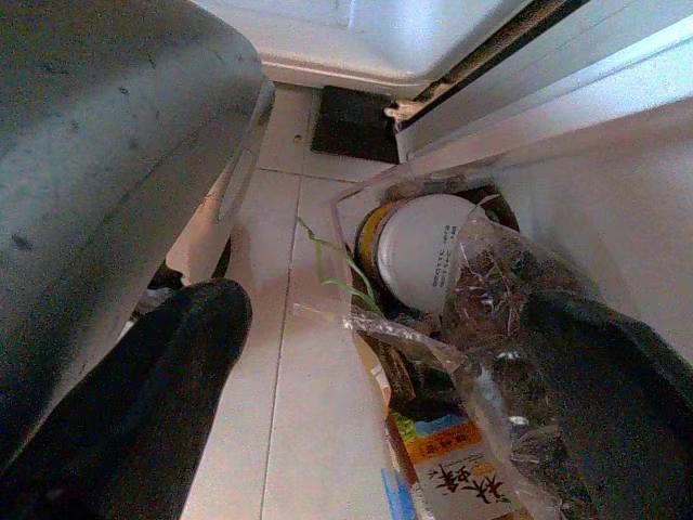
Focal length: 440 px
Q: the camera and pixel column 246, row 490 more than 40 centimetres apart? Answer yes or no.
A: yes
